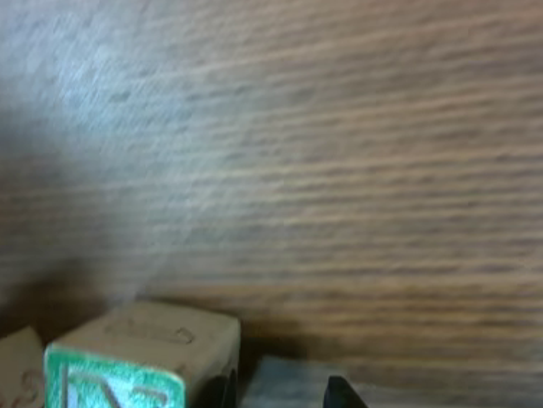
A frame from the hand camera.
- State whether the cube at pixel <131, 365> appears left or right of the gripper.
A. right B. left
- B. left
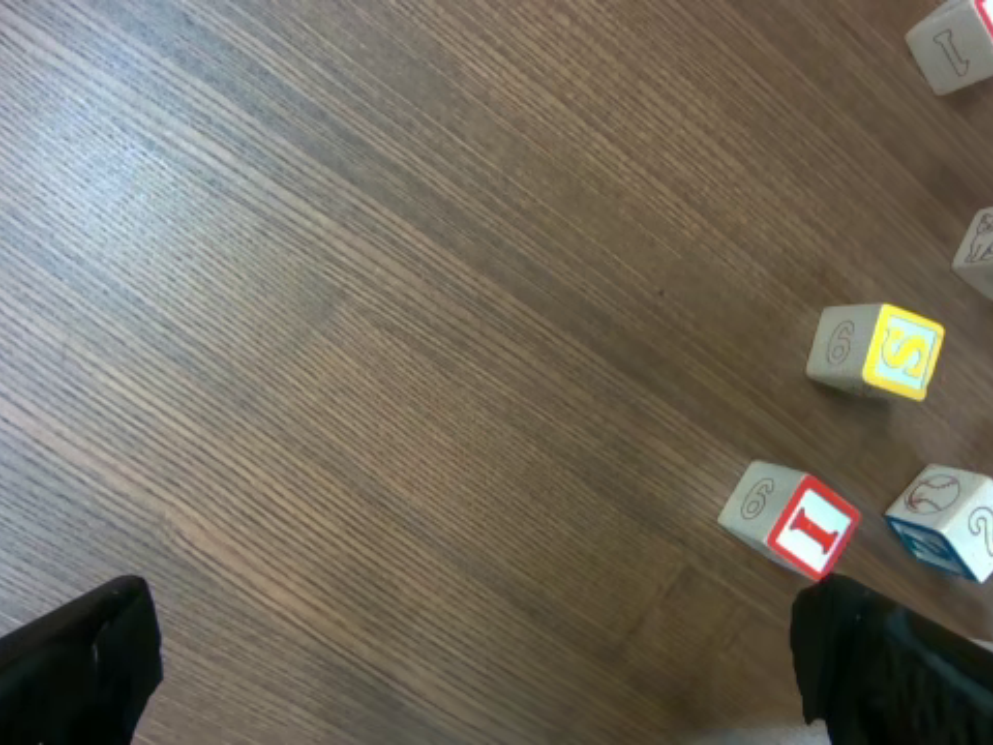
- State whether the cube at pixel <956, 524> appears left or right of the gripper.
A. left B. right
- B. right
